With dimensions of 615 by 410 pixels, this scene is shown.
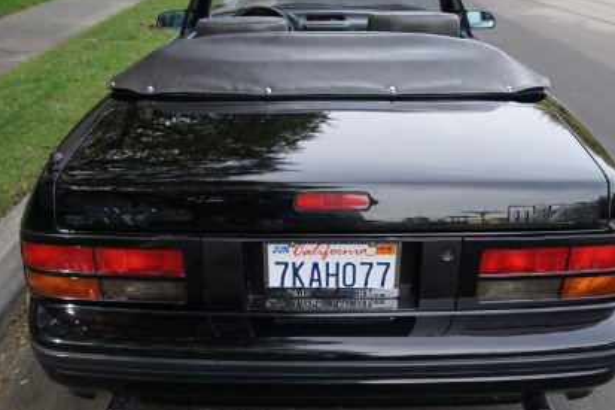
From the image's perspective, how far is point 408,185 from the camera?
1.77 m

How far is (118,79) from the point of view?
254 cm

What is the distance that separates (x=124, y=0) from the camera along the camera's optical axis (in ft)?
38.3

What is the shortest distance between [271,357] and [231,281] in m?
0.25

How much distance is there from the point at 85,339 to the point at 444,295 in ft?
3.51

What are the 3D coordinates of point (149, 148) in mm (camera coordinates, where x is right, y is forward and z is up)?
(-487, 1995, 175)

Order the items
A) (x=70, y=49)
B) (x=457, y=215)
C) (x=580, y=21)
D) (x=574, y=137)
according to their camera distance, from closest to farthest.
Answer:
(x=457, y=215)
(x=574, y=137)
(x=70, y=49)
(x=580, y=21)

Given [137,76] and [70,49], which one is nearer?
[137,76]

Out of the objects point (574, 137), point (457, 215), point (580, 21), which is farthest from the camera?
point (580, 21)

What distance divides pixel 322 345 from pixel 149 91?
46.7 inches

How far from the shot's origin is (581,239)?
182cm

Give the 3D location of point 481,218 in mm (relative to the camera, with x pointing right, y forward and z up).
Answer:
(484, 1770, -37)

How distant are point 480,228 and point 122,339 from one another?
108 cm

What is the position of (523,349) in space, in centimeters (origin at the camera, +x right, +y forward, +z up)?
(63, 185, -42)

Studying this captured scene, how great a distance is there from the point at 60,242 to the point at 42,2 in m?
10.7

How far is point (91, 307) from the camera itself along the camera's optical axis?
6.45 feet

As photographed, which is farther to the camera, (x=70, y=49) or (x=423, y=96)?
(x=70, y=49)

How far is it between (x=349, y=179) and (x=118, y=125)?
898 millimetres

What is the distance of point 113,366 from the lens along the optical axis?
1904 millimetres

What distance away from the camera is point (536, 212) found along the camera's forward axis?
1781mm

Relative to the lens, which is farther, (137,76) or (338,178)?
(137,76)

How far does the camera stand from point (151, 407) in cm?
253

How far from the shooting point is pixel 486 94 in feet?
8.07
